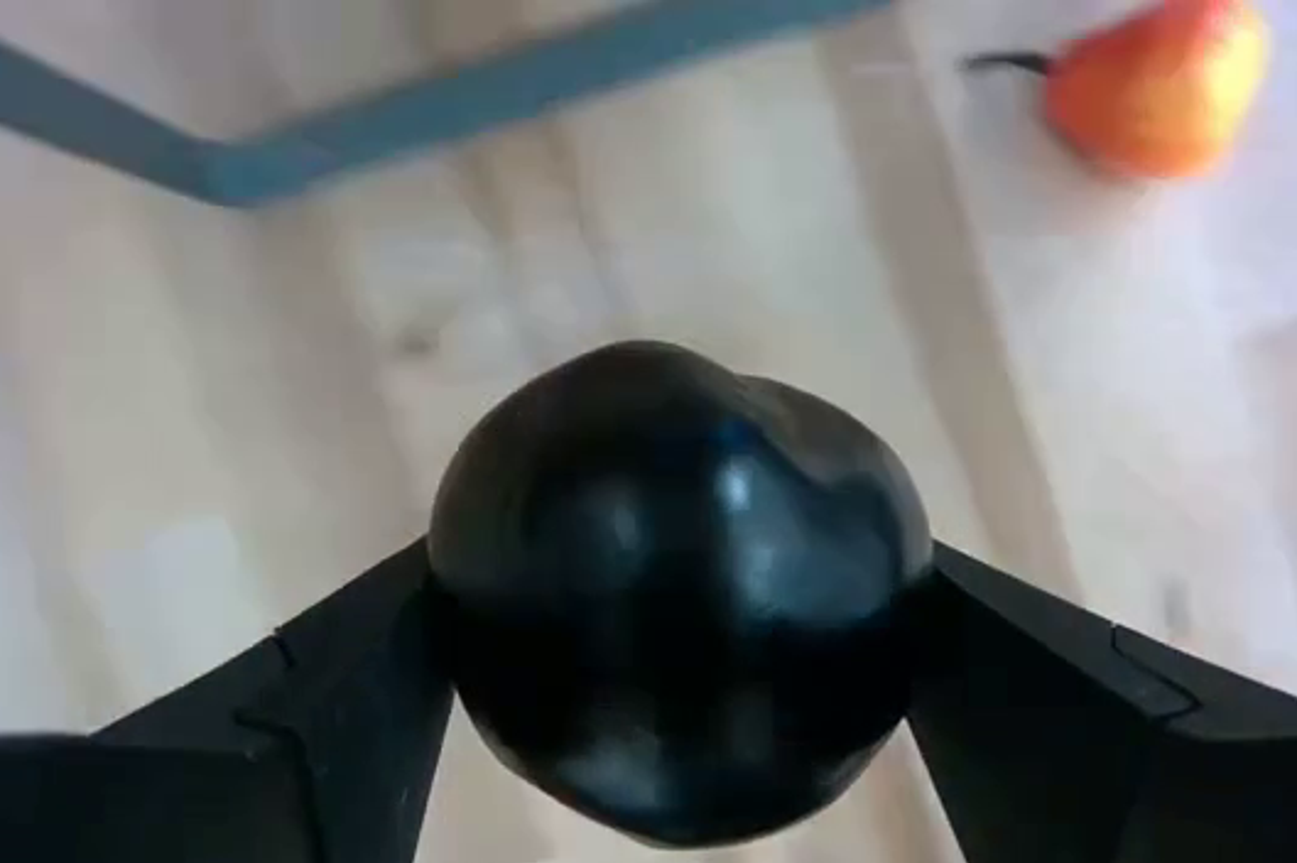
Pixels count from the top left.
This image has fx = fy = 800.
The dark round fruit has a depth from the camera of 3 inches.
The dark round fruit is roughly 2 inches across.
